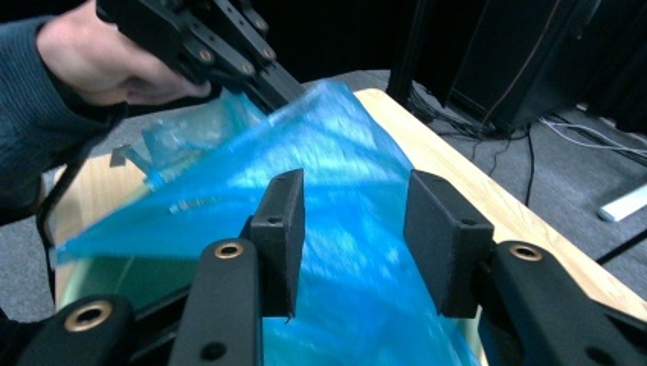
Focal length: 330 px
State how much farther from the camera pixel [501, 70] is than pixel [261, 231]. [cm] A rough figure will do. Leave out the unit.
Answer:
130
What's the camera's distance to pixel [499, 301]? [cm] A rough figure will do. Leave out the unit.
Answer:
7
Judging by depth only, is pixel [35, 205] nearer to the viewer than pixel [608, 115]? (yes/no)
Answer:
yes
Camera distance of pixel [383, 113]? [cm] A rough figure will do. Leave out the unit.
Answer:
65
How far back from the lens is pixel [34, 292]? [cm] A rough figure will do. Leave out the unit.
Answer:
99
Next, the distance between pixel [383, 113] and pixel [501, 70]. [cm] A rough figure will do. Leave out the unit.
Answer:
100
